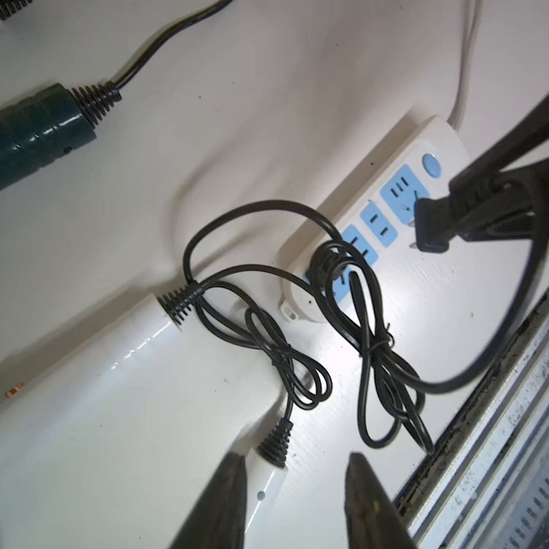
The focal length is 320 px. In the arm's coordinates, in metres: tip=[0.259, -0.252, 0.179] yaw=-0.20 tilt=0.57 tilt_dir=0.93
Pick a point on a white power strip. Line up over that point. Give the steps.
White power strip: pixel (372, 221)
Where the gripper would land: (240, 366)
Gap right in the image ≈ 0.097 m
Gap up in the image ≈ 0.103 m
Image right, in the arm's axes = (cos(yaw), sin(yaw)) = (cos(-0.20), sin(-0.20)) = (0.980, -0.199)
Image up, in the arm's axes = (-sin(yaw), cos(yaw)) = (0.199, 0.980)
Move = gap right × image right + gap up × image up = 0.097 × (0.980, -0.199) + 0.103 × (0.199, 0.980) = (0.116, 0.082) m
Target = tip + move = (0.259, -0.252) + (0.116, 0.082) = (0.375, -0.170) m
Distance to move = √(0.116² + 0.082²) = 0.142 m
Lined up before the move (within 0.02 m)? 0.142 ≥ 0.02, so no
